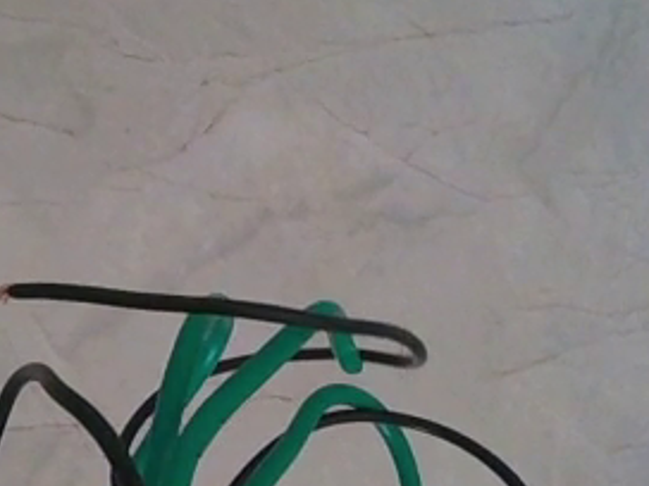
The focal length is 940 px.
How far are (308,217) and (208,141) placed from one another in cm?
3.4

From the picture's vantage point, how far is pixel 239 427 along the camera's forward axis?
22.5 centimetres

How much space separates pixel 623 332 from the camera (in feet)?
1.01

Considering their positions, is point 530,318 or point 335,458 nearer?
point 335,458

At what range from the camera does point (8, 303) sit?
19.7 cm

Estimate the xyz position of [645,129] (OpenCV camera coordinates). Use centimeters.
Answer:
(10.2, -3.7, 32.6)

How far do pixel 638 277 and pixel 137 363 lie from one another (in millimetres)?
172

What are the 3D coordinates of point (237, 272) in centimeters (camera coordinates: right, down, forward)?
(-2.2, 0.7, 23.2)

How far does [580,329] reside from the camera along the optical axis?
0.973ft

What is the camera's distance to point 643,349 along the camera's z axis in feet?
1.02

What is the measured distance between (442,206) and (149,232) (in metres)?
0.09

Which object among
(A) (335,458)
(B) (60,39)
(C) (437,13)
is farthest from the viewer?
(C) (437,13)

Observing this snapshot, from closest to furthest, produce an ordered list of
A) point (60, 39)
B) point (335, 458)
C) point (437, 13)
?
point (60, 39), point (335, 458), point (437, 13)

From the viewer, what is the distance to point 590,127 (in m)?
0.31

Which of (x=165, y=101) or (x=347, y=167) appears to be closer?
(x=165, y=101)

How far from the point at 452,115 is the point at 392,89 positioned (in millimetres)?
22

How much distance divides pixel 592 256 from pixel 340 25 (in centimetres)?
10.8

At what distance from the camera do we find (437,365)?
0.865 ft

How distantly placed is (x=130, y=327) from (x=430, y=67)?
0.12m

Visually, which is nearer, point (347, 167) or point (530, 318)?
point (347, 167)

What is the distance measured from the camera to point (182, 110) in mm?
229

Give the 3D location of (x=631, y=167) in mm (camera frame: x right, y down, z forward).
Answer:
(95, -24, 319)

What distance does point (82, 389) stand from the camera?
0.20m
